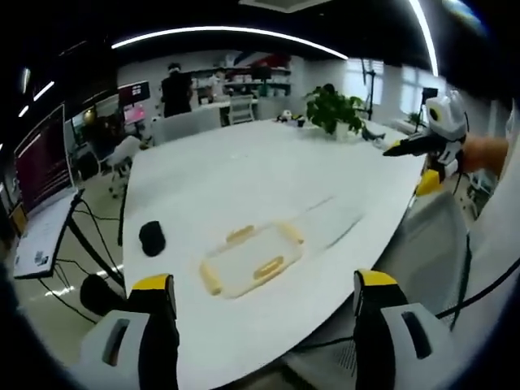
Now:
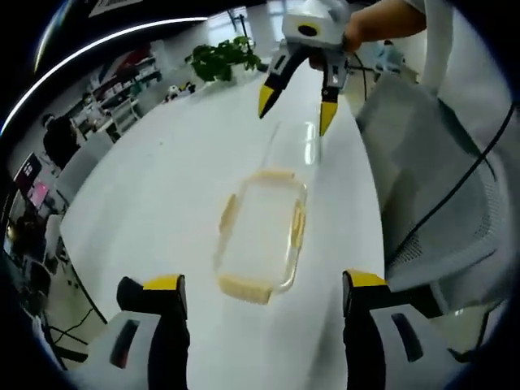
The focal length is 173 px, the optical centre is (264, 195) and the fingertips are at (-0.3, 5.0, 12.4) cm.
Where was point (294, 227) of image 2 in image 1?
[262, 269]
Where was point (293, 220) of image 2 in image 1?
[266, 265]
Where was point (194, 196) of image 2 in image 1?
[235, 209]
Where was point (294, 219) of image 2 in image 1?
[267, 265]
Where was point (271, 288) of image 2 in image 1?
[221, 289]
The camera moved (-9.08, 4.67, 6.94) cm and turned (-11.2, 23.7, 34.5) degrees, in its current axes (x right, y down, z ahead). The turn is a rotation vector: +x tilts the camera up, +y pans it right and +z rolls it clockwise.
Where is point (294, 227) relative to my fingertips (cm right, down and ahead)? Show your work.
Same point in image 1: (262, 269)
Lens distortion: small
Corrected for the turn = (262, 269) rotated by (11.2, -23.7, -34.5) degrees = (226, 245)
Disparity in x = 226 - 294 = -68 px
Pixels from centre = 226 - 264 = -38 px
Depth = (focal length * move right - pixels from centre * move ahead) / disparity = (173 * (-9.08) - (-38) * 6.94) / (-68) = (-1570.84 - (-263.72)) / (-68) = -1307.12 / (-68) = 19.2 cm
Right of the camera = (x - centre x) * depth / focal length = (294 - 264) * 19.2 / 173 = 3.3 cm
Down from the camera = (y - centre y) * depth / focal length = (227 - 195) * 19.2 / 173 = 3.6 cm
Offset = (right, down, depth) - fingertips = (3.3, 3.6, 19.2) - (-0.3, 5.0, 12.4) = (3.6, -1.4, 6.8) cm
Would closing now pinch that exact spot? no
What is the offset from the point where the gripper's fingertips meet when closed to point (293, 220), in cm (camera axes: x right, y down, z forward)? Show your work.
Same point in image 1: (266, 265)
Lens distortion: small
Corrected for the turn = (266, 265) rotated by (11.2, -23.7, -34.5) degrees = (227, 239)
Disparity in x = 227 - 293 = -66 px
Pixels from centre = 227 - 264 = -37 px
Depth = (focal length * move right - pixels from centre * move ahead) / disparity = (173 * (-9.08) - (-37) * 6.94) / (-66) = (-1570.84 - (-256.78)) / (-66) = -1314.06 / (-66) = 19.9 cm
Right of the camera = (x - centre x) * depth / focal length = (293 - 264) * 19.9 / 173 = 3.3 cm
Down from the camera = (y - centre y) * depth / focal length = (220 - 195) * 19.9 / 173 = 2.9 cm
Offset = (right, down, depth) - fingertips = (3.3, 2.9, 19.9) - (-0.3, 5.0, 12.4) = (3.6, -2.1, 7.5) cm
Would closing now pinch that exact spot? no
